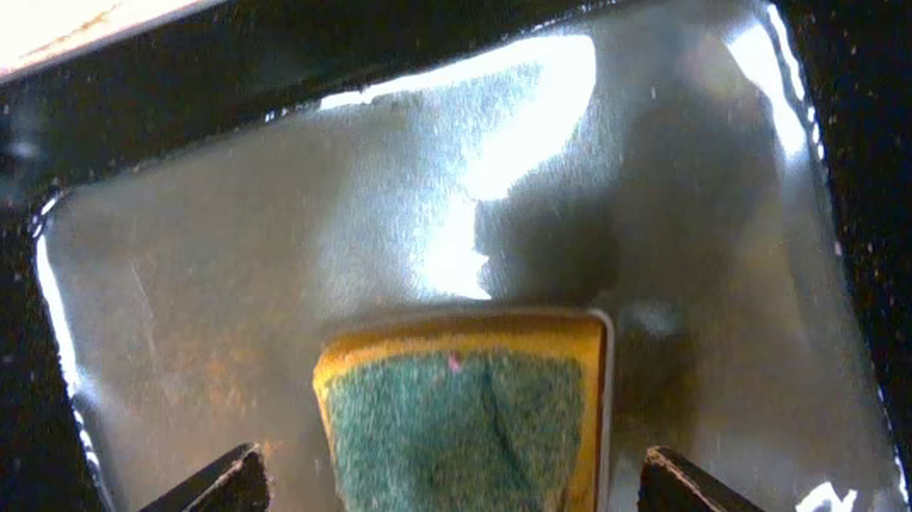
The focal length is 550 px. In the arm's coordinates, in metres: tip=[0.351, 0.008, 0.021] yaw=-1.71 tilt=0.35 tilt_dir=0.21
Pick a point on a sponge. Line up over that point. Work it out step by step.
Sponge: pixel (458, 397)
Where the gripper would land: (450, 475)
Error right in the picture ≈ 0.001 m
Error up in the picture ≈ 0.014 m
Picture right, in the arm's axes = (cos(yaw), sin(yaw)) = (cos(-1.71), sin(-1.71)) = (-0.139, -0.990)
Picture up, in the arm's axes = (-sin(yaw), cos(yaw)) = (0.990, -0.139)
Move = error right · picture right + error up · picture up = 0.001 · (-0.139, -0.990) + 0.014 · (0.990, -0.139) = (0.014, -0.003) m
New position = tip + move = (0.351, 0.008) + (0.014, -0.003) = (0.365, 0.005) m
Length of the move = √(0.014² + (-0.003)²) = 0.014 m
Lined up before the move (within 0.02 m)? 0.014 < 0.02, so yes
